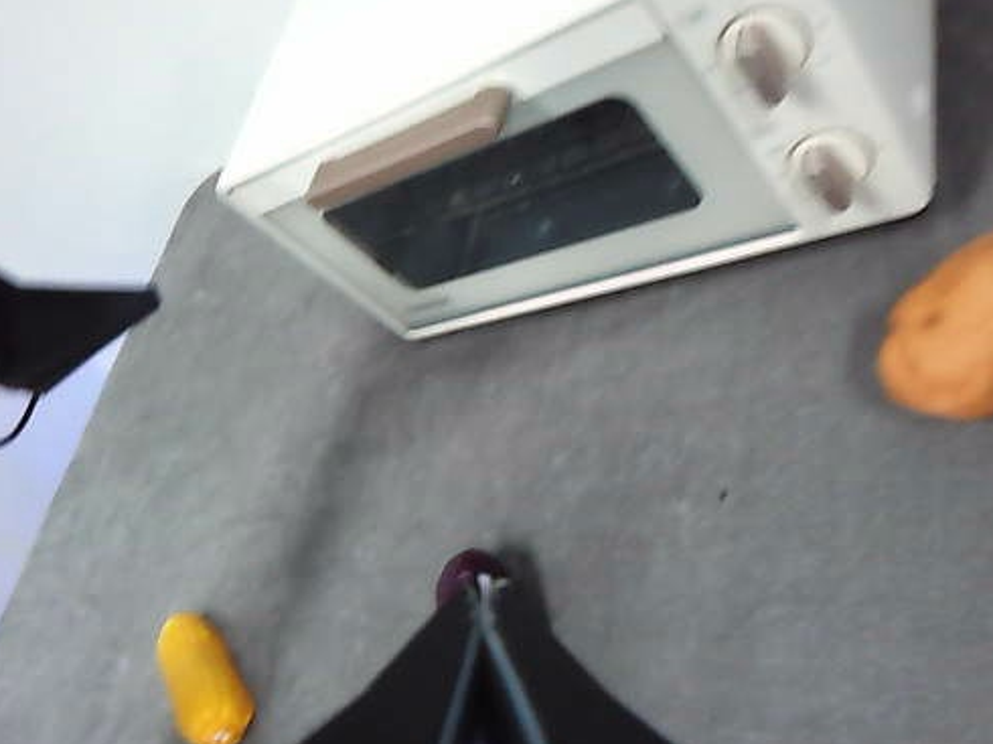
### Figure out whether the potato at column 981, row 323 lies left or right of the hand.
right

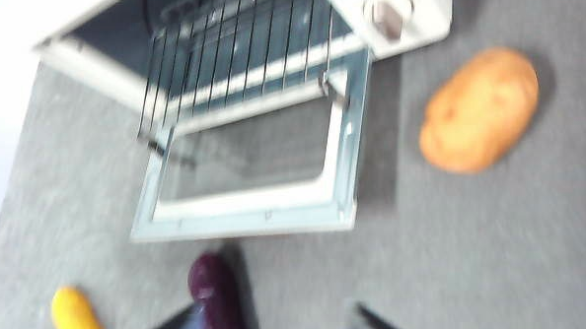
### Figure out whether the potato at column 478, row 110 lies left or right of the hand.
right

